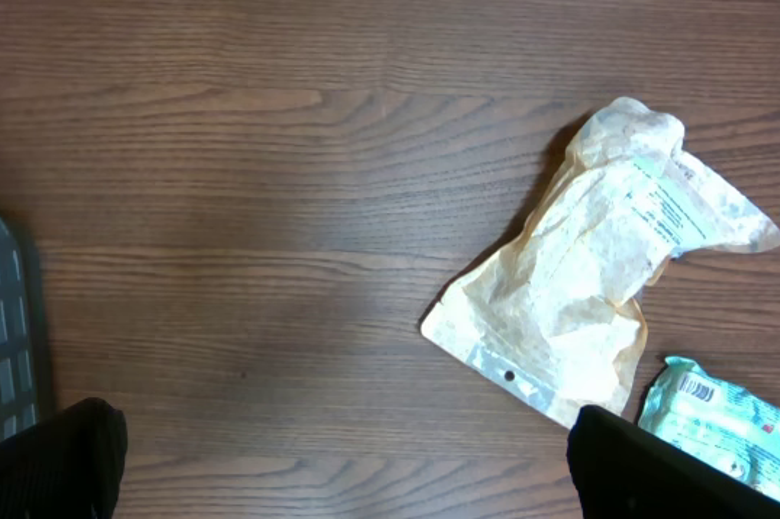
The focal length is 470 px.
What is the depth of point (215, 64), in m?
0.357
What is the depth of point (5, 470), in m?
0.066
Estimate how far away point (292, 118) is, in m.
0.359
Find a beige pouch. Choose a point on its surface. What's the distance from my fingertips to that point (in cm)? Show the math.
Where the fingertips would meet: at (337, 425), depth ≈ 9.5 cm
Beige pouch: at (535, 318), depth ≈ 33.1 cm
Ahead = object depth - fingertip depth = 33.1 - 9.5 = 23.6 cm
Right of the fingertips ≈ 13.7 cm
Down from the fingertips ≈ 0.8 cm
Total distance = √(ahead² + right² + down²) = √(23.6² + 13.7² + 0.8²) = 27.3 cm
